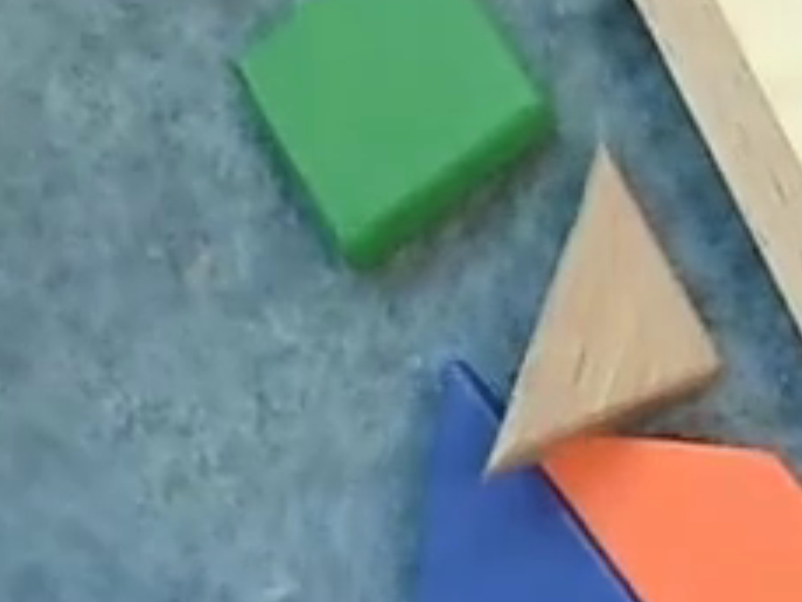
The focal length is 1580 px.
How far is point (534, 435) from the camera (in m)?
0.197
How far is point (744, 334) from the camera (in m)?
0.211
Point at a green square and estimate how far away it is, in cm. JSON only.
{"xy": [390, 89], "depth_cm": 22.0}
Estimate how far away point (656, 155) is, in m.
0.217
